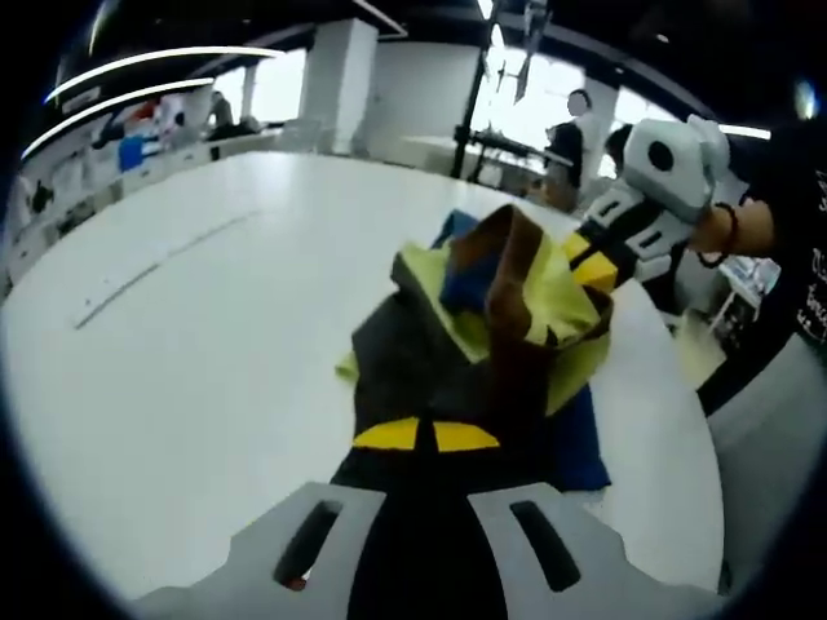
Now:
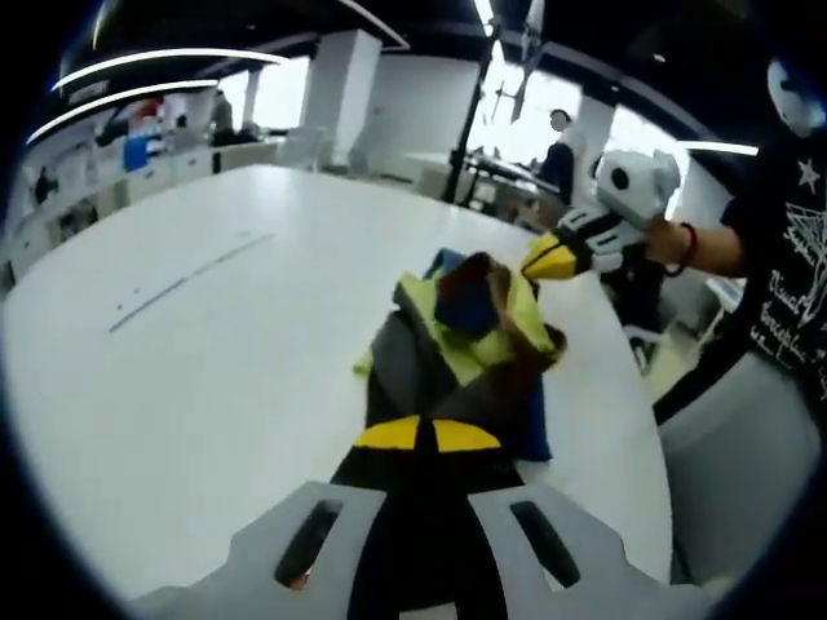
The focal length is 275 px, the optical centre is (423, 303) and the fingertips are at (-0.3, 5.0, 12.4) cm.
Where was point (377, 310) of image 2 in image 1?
[373, 289]
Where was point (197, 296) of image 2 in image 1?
[174, 280]
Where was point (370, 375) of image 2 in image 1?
[359, 377]
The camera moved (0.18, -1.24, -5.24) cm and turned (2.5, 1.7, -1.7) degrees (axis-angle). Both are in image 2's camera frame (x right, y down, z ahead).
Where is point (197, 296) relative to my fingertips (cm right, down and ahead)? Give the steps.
Same point in image 1: (174, 280)
Lens distortion: too large to triangulate
Estimated depth ≈ 22.1 cm
Right of the camera ≈ -24.3 cm
Down from the camera ≈ -0.8 cm
From the fingertips = (right, down, depth) - fingertips = (-24.3, -0.8, 22.1) - (-0.3, 5.0, 12.4) = (-24.0, -5.8, 9.7) cm
Is that point where the fingertips would close? no
